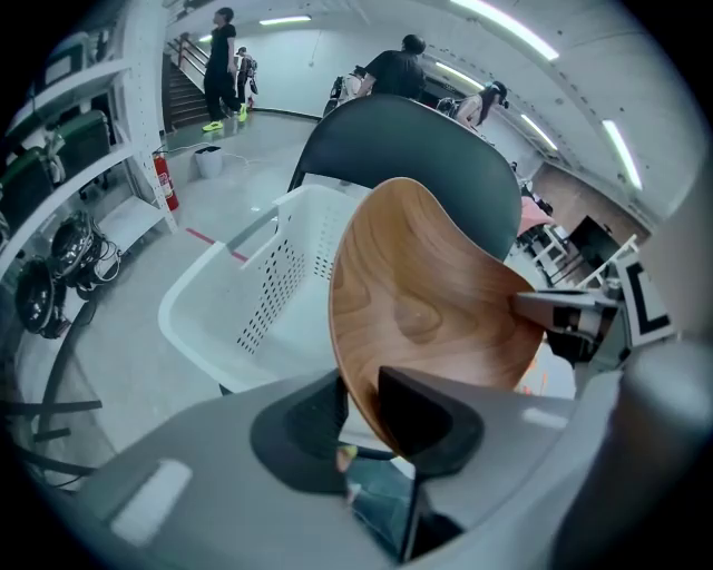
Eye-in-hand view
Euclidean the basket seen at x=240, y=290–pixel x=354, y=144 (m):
0.284
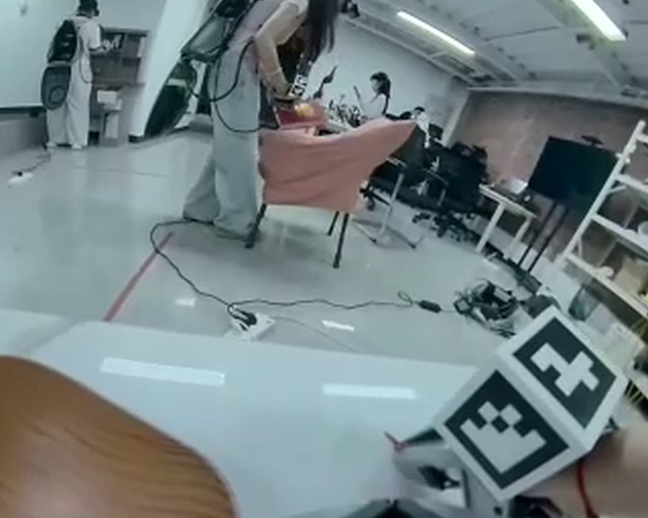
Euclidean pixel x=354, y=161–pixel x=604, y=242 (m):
2.718
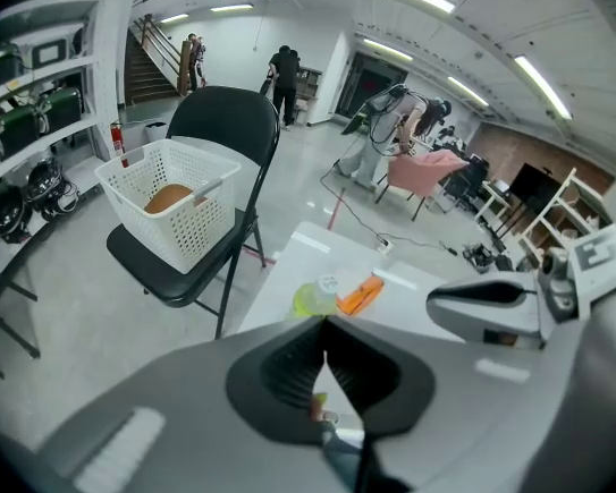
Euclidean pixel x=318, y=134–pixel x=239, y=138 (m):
3.424
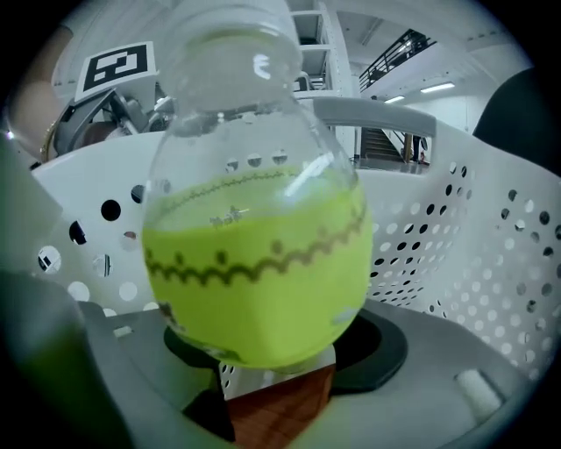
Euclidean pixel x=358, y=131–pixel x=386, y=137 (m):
1.550
